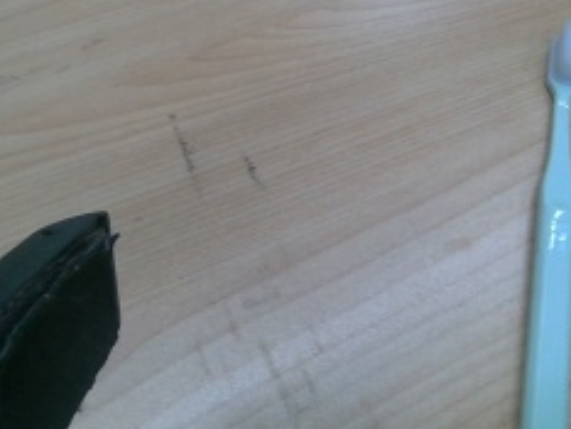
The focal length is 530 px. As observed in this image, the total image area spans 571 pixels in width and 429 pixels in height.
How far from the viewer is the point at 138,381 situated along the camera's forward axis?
6.53 inches

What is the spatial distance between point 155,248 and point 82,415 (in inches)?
2.24

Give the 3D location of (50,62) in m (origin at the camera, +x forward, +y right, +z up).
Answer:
(0.230, -0.102, 0.066)

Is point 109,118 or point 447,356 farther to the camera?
point 109,118

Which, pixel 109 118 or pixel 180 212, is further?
pixel 109 118

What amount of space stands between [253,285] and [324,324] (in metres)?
0.027

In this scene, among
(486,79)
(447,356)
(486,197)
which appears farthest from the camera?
(486,79)

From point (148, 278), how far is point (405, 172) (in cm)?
9.9

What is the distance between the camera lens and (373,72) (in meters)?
0.217

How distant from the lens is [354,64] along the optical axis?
8.63 inches

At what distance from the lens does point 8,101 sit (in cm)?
22.1

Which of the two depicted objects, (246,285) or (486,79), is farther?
(486,79)

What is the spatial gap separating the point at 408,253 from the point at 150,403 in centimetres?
9.5

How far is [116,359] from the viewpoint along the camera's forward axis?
0.169 meters

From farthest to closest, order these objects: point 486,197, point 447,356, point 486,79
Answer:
point 486,79 → point 486,197 → point 447,356

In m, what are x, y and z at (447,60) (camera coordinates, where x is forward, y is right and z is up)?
(0.218, 0.067, 0.064)

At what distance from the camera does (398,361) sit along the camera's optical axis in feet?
0.536

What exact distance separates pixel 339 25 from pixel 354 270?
0.374ft

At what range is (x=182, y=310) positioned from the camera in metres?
0.176

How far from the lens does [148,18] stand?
0.239 m

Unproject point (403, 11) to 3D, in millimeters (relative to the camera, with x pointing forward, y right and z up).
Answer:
(232, 52, 90)

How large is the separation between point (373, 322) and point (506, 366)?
4.2cm

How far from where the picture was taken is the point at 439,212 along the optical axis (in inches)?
7.32
